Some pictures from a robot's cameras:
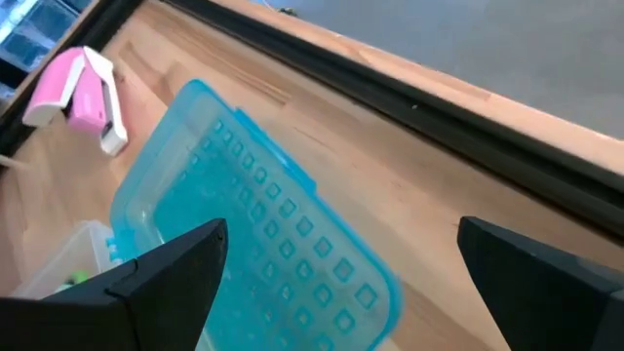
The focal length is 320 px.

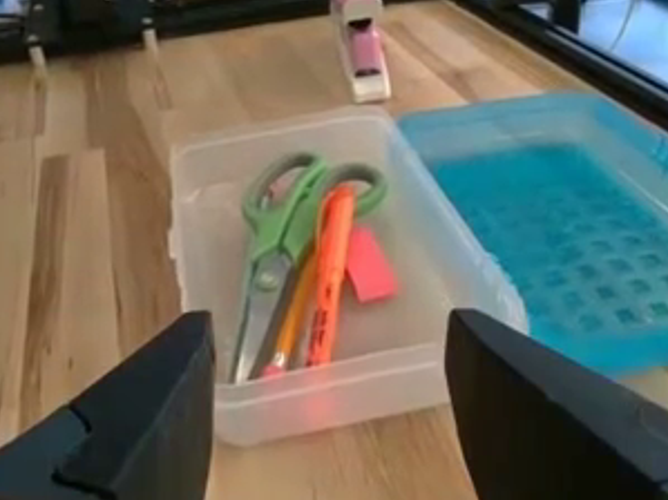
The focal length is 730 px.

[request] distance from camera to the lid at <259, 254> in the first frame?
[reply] 20.7 cm
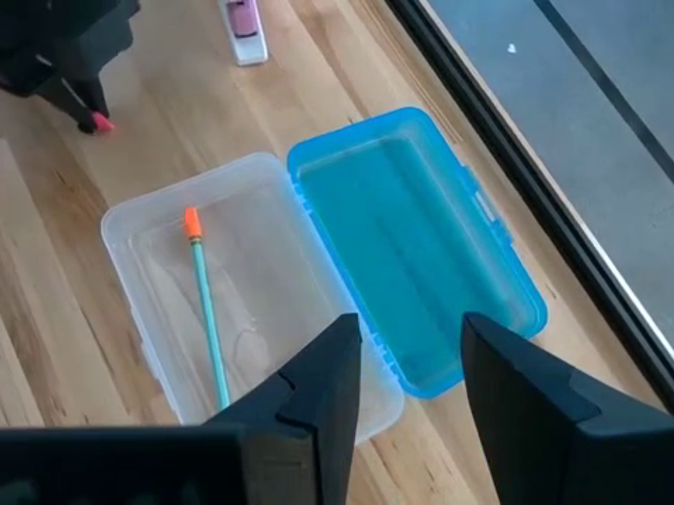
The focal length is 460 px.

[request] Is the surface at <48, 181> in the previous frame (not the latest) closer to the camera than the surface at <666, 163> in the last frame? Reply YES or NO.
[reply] YES
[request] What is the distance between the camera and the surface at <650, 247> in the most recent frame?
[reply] 152.5 cm
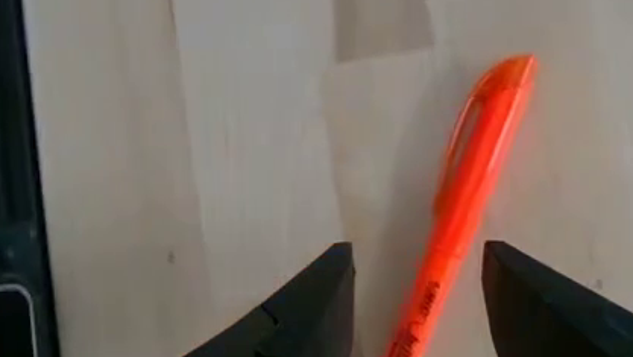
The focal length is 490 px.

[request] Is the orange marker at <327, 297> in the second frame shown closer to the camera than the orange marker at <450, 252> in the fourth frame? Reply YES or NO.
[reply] NO
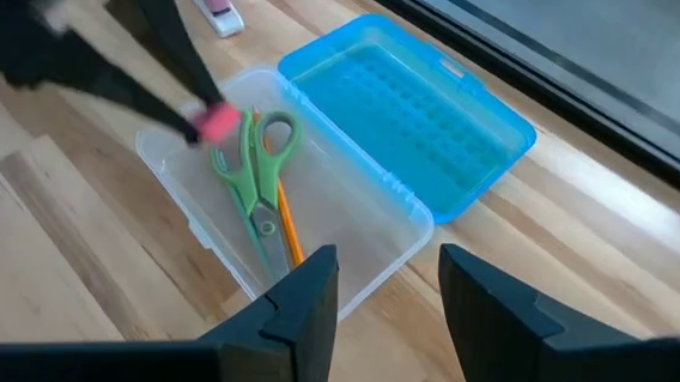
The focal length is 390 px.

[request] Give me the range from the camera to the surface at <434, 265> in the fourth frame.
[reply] 14.3 cm
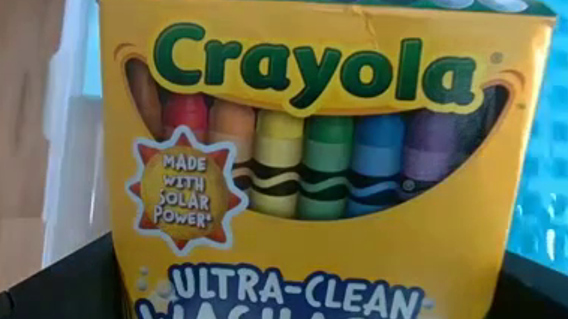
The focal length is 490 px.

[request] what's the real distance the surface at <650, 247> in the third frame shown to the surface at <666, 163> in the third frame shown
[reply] 38.4 cm
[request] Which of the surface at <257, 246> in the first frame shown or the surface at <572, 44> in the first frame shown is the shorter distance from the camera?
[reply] the surface at <257, 246> in the first frame shown
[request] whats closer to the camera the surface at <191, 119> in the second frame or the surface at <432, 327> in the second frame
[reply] the surface at <432, 327> in the second frame
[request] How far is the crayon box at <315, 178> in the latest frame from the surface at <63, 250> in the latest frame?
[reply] 11.9 cm
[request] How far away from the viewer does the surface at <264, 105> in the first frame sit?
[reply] 26.1 cm
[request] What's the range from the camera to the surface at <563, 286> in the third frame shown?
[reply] 39.0 cm
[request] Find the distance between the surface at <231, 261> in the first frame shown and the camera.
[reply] 21.4 cm
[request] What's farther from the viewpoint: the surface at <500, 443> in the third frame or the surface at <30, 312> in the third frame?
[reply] the surface at <30, 312> in the third frame
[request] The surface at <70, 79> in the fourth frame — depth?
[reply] 17.5 cm
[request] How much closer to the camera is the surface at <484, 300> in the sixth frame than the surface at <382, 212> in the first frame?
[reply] 9.8 cm
